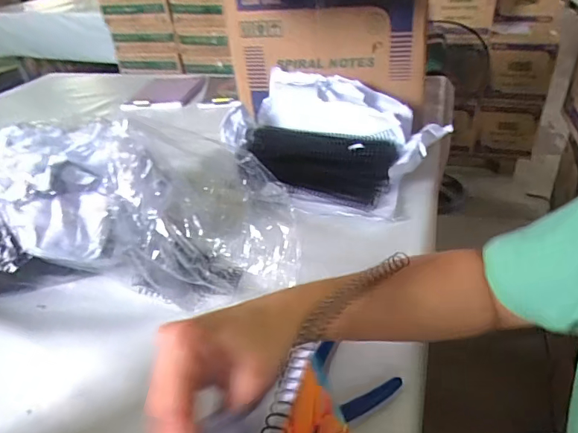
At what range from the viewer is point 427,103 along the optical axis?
33.47 inches

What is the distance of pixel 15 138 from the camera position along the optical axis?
0.49m

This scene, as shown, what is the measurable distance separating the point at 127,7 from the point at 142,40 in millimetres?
146

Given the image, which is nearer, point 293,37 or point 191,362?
point 191,362

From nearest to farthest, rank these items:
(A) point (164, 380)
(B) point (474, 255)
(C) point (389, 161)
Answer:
(A) point (164, 380), (B) point (474, 255), (C) point (389, 161)

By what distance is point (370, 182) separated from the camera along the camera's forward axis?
0.61 meters

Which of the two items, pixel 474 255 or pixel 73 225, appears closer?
pixel 474 255

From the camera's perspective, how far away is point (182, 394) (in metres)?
0.21

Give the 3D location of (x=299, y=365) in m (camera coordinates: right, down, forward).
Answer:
(0.006, 0.080, 0.232)

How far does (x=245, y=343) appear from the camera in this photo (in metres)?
0.24

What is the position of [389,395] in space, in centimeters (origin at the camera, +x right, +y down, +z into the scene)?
(8.7, 15.4, 36.4)

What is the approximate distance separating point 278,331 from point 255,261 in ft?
0.83

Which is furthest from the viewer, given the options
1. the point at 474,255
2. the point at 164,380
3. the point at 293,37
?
the point at 293,37

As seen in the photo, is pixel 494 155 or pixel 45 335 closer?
pixel 45 335

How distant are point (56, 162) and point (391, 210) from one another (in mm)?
404

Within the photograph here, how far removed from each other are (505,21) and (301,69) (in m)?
1.61

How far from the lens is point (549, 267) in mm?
276

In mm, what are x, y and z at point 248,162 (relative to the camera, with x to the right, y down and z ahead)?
(-41, -55, 445)

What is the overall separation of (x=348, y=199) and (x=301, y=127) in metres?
0.21

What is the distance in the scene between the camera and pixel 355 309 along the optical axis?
0.950ft

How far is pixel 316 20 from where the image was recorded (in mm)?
721

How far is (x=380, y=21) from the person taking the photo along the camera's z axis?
2.206ft

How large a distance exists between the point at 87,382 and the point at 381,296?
0.29 metres
